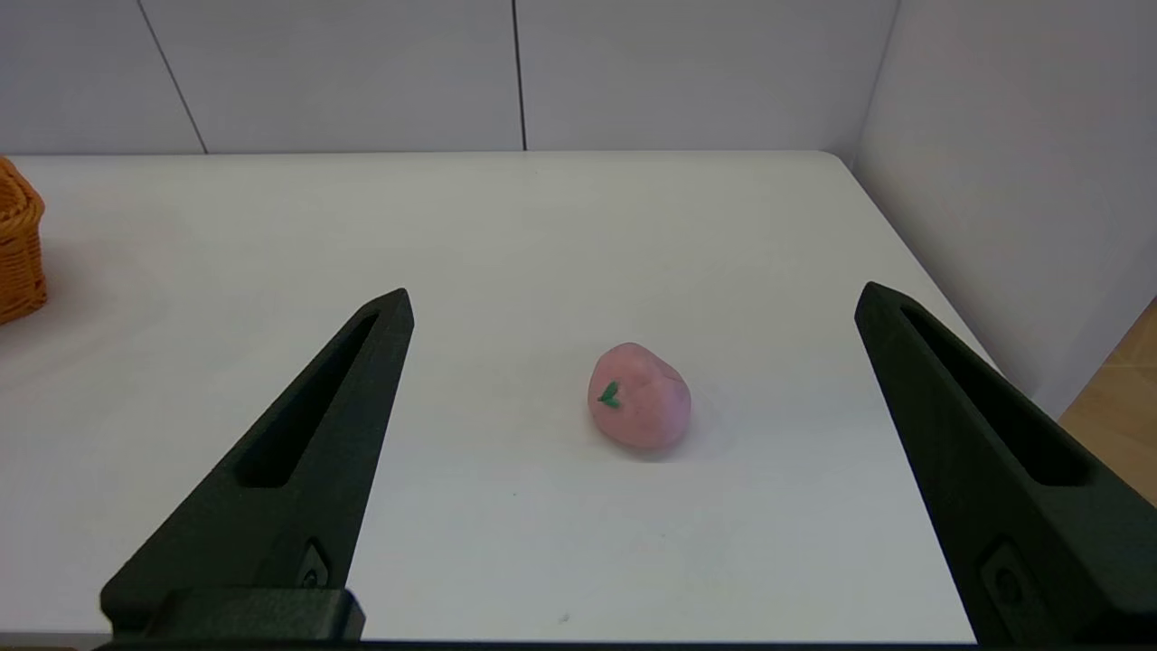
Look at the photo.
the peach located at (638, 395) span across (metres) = 0.065
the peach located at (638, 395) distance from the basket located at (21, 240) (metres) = 0.488
